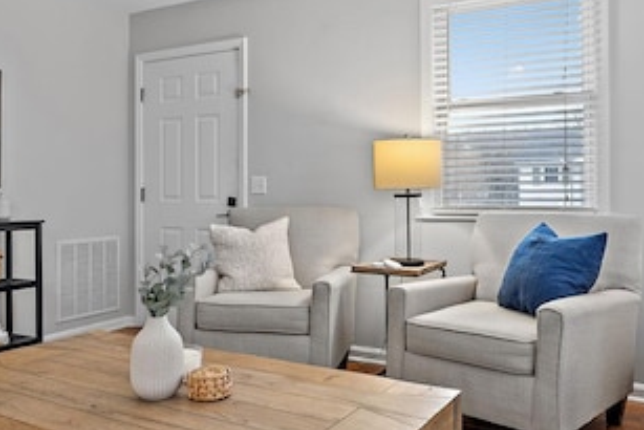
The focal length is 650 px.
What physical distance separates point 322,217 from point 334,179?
14.1 inches

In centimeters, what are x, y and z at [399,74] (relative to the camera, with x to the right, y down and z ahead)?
(45, -82, 377)

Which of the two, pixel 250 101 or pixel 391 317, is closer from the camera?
pixel 391 317

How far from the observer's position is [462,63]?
3601mm

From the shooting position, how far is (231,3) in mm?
4392

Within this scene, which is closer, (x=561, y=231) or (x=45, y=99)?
(x=561, y=231)

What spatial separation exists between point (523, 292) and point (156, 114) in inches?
121

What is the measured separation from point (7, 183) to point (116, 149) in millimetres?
934

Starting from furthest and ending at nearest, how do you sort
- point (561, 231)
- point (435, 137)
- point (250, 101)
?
1. point (250, 101)
2. point (435, 137)
3. point (561, 231)

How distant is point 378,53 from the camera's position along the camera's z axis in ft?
12.6

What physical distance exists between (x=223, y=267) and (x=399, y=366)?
124cm

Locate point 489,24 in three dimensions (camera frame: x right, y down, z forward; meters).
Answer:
(0.91, -1.03, 3.52)

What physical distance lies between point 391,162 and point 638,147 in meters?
1.19

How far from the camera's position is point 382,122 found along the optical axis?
151 inches

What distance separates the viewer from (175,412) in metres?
1.63

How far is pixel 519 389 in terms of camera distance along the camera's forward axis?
2.35 metres

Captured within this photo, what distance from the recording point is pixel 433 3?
12.0ft

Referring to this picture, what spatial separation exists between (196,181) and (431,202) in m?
1.75

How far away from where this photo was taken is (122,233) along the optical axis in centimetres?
482

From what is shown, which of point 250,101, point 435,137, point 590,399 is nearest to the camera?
point 590,399

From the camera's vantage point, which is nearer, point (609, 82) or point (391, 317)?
point (391, 317)

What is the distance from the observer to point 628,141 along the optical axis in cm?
317

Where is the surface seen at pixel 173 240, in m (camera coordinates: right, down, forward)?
(-1.06, 0.18, 4.66)
